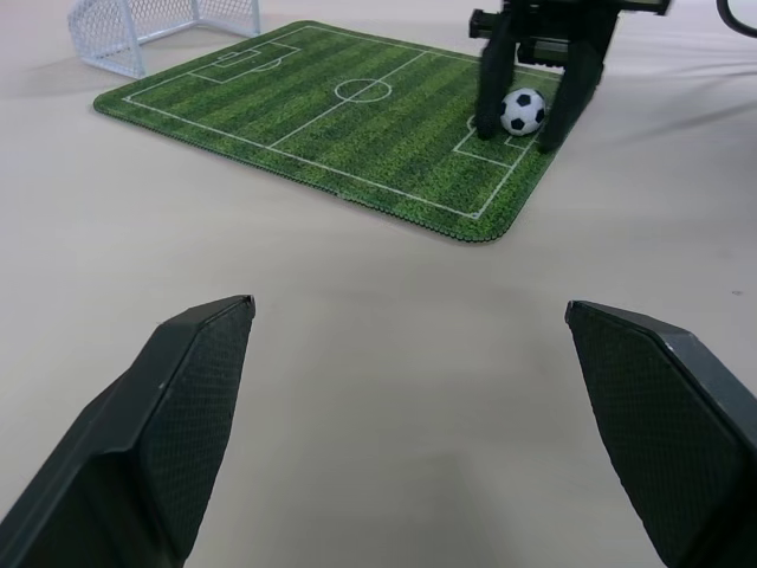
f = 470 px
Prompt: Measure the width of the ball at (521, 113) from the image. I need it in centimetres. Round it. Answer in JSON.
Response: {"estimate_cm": 2}

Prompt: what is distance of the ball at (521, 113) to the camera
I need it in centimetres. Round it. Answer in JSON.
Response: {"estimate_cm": 23}

